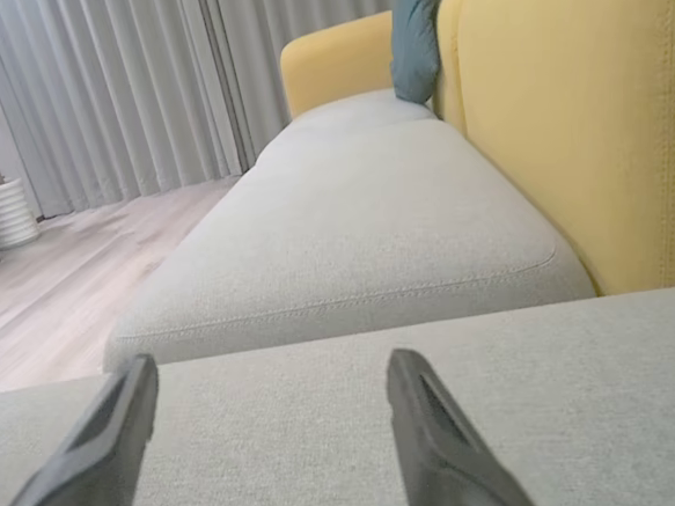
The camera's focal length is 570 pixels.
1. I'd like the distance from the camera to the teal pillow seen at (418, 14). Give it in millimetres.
1741 mm or so.
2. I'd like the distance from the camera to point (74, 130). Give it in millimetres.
3834 mm or so.
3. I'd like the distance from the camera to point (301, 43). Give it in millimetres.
2879 mm or so.
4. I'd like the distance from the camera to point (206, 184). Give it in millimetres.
3769 mm or so.
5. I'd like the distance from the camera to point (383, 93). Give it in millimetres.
2585 mm or so.
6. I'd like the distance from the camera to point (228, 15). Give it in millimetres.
3597 mm or so.
